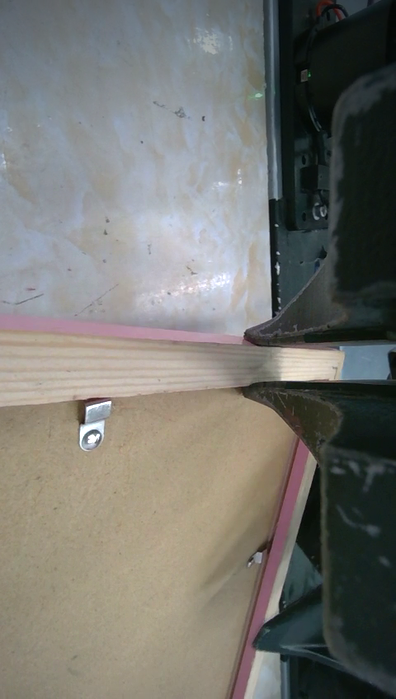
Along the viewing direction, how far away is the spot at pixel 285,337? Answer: 4 in
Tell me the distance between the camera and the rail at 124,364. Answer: 4 in
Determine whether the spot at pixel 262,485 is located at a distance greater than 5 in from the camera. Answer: yes
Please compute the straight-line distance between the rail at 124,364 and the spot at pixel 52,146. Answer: 4 in
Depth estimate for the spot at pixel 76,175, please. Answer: 6 in
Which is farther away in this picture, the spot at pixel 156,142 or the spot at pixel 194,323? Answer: the spot at pixel 194,323
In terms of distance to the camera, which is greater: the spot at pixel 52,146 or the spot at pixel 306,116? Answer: the spot at pixel 306,116
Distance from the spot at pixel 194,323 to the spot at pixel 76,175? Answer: 4 in
